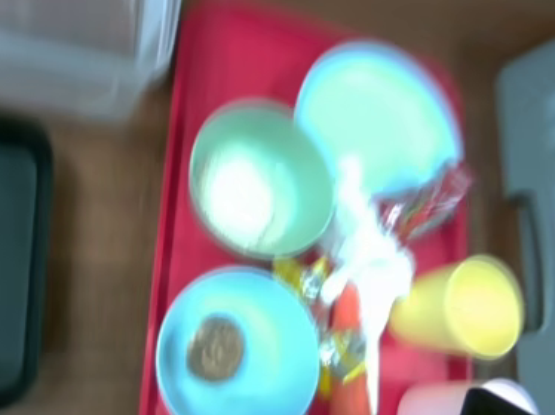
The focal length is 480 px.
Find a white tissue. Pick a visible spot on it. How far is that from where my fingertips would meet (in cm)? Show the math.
Where the fingertips would meet: pixel (224, 412), depth: about 9.5 cm
White tissue: pixel (371, 261), depth: about 37.5 cm
Ahead = object depth - fingertip depth = 37.5 - 9.5 = 28.0 cm
Right of the fingertips: about 11.2 cm
Down from the fingertips: about -1.8 cm
Straight-line distance = sqrt(ahead^2 + right^2 + down^2) = sqrt(28.0^2 + 11.2^2 + (-1.8)^2) = 30.2 cm
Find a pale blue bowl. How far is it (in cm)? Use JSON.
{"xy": [236, 412], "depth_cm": 35.1}
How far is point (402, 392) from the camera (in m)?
0.418
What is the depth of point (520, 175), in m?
0.512
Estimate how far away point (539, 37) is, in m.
0.603
